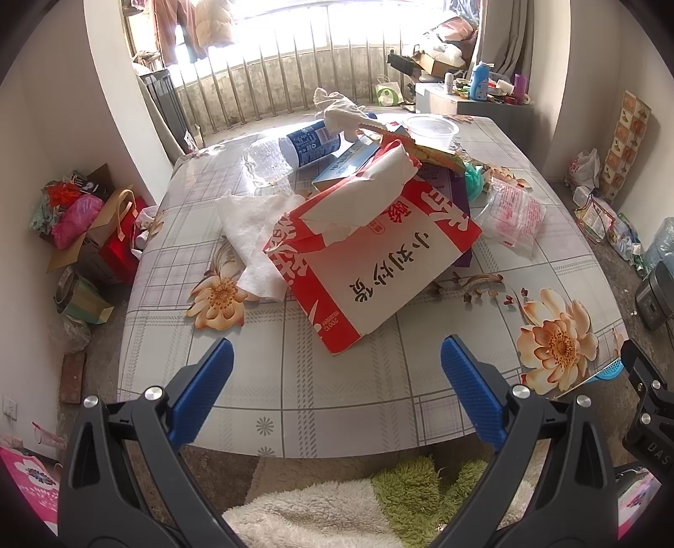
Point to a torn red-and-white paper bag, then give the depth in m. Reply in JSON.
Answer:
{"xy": [371, 261], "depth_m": 0.217}

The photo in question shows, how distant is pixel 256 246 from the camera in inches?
10.34

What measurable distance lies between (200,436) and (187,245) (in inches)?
9.28

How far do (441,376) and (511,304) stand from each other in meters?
0.101

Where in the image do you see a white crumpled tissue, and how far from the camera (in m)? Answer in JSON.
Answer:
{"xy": [253, 228], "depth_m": 0.280}

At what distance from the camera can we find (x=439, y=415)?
0.156m

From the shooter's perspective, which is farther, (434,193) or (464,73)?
(464,73)

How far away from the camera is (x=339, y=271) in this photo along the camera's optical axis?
224mm

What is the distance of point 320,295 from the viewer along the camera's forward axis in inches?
8.79

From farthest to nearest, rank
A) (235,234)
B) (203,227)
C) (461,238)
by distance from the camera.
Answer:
(203,227) > (235,234) > (461,238)

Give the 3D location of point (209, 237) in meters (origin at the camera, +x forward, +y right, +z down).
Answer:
(0.305, -0.167, -0.040)

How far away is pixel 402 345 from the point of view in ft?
0.643

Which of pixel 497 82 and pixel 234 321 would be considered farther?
pixel 497 82

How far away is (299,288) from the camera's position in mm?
236

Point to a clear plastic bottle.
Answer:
[295, 148]

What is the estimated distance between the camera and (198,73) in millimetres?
1540

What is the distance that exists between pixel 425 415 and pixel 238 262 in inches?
9.33

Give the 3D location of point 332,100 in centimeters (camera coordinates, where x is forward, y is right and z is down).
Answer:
(31.8, -1.0, -24.2)

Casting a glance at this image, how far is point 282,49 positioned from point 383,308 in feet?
7.678

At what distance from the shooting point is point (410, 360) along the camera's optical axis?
0.187 meters
